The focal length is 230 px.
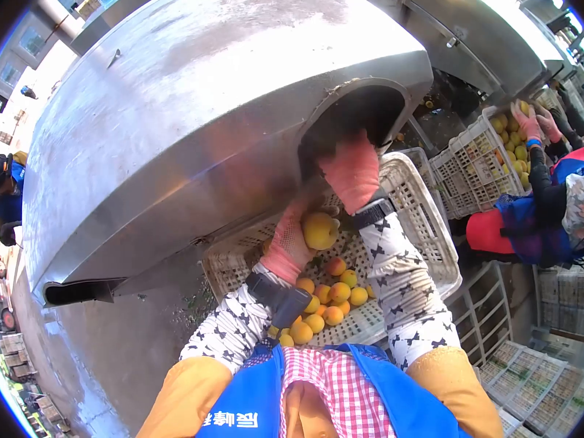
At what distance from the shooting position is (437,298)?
0.263 m

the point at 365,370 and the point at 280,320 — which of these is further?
the point at 280,320

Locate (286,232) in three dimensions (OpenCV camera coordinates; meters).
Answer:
(-0.008, 0.020, 0.332)

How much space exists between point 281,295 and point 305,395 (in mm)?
162

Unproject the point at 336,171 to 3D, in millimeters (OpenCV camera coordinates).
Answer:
(62, -67, 304)

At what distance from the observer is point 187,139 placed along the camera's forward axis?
7.55 inches

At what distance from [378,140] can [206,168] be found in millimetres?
331

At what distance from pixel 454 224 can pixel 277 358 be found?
1399 mm

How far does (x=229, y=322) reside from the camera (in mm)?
300

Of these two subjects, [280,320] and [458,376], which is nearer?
[458,376]

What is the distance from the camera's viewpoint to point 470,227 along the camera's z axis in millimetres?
697

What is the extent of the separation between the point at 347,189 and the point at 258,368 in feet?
0.872

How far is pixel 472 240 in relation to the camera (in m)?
0.685

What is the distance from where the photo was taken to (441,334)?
20.8 centimetres

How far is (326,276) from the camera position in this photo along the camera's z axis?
693mm

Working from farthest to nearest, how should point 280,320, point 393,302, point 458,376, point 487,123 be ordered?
1. point 487,123
2. point 280,320
3. point 393,302
4. point 458,376

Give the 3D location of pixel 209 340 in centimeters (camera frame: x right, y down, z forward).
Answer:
(-12.6, 18.1, 28.4)

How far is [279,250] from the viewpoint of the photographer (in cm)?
32.9

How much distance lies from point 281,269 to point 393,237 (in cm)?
17.0

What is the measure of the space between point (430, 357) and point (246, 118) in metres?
0.329

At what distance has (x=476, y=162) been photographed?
2.055 ft

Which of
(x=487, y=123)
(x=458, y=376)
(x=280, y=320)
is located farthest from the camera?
(x=487, y=123)
